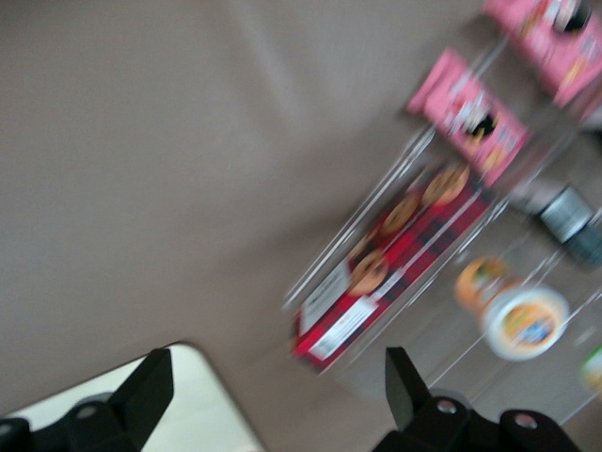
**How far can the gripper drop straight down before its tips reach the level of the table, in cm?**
29.4 centimetres.

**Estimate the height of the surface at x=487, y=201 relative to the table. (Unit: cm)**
11.2 centimetres.

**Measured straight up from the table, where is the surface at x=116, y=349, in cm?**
0.0 centimetres.

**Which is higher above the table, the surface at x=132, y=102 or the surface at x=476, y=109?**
The surface at x=476, y=109.

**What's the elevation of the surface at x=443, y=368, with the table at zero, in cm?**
1.8 centimetres.

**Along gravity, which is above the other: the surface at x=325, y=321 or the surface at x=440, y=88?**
The surface at x=325, y=321.

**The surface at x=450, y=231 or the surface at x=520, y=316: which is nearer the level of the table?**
The surface at x=450, y=231.

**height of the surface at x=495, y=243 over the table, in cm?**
2.6 centimetres.

